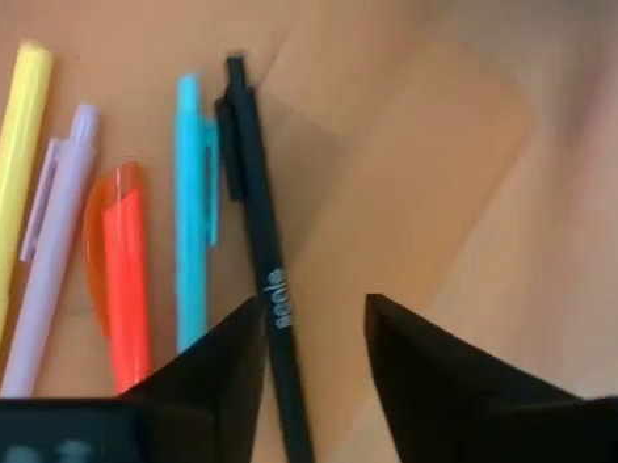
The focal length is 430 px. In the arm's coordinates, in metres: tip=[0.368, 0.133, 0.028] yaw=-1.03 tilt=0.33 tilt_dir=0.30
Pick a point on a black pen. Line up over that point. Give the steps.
Black pen: at (240, 138)
Going straight down, the gripper lands at: (297, 297)
Gap right in the picture: about -0.018 m
Gap up in the picture: about 0.049 m
Picture right, in the arm's axes = (cos(yaw), sin(yaw)) = (cos(-1.03), sin(-1.03)) = (0.515, -0.857)
Picture up, in the arm's axes = (-sin(yaw), cos(yaw)) = (0.857, 0.515)
Move = gap right * picture right + gap up * picture up = -0.018 * (0.515, -0.857) + 0.049 * (0.857, 0.515) = (0.033, 0.041) m
Goal = tip + move = (0.368, 0.133) + (0.033, 0.041) = (0.401, 0.174) m
Distance to move = sqrt(0.033^2 + 0.041^2) = 0.053 m
Lined up to begin with (within 0.02 m)? 0.053 >= 0.02, so no
